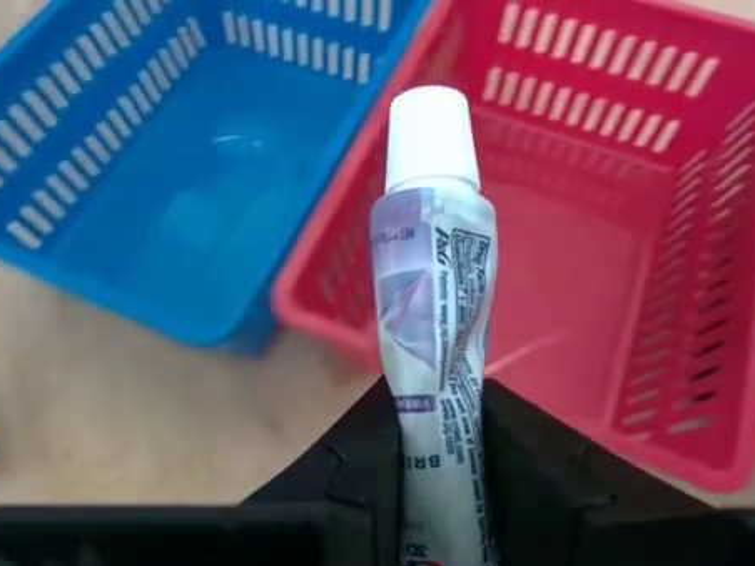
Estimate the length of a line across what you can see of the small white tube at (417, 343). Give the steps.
Real size ≈ 1.7 cm
Edges: (380, 344), (485, 342)
Apparent size = √((485 - 380)² + (344 - 342)²) = 105 px
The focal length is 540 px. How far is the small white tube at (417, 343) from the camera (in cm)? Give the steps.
Depth = focal length × real size / apparent size = 540 × 1.7 / 105 = 8.7 cm
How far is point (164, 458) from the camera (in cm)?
17.4
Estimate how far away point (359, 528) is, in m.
0.050
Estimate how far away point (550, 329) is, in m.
0.190
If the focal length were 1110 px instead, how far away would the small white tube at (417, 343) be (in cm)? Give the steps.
Depth = focal length × real size / apparent size = 1110 × 1.7 / 105 = 18.0 cm
